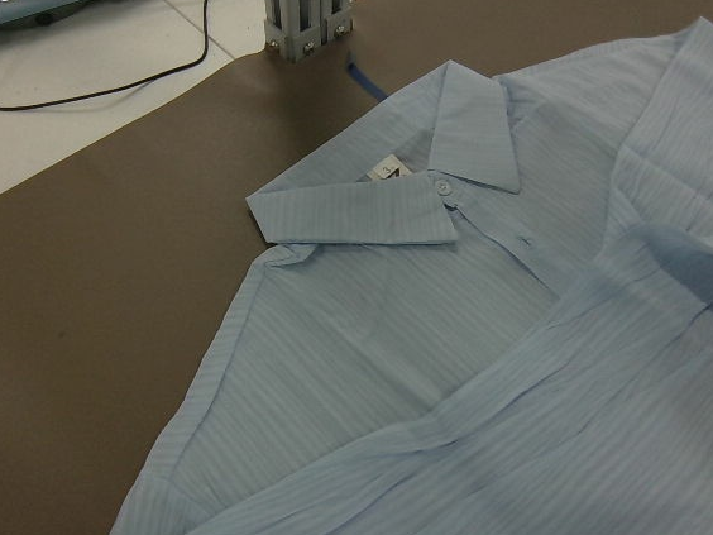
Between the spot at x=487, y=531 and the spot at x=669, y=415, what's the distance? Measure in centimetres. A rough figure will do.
12 centimetres

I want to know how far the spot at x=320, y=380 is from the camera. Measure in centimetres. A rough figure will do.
33 centimetres

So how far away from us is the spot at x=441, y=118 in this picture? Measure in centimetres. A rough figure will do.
43 centimetres

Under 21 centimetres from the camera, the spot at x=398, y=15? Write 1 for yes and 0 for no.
0

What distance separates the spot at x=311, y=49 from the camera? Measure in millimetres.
461 millimetres

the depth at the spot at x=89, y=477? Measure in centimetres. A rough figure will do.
30 centimetres

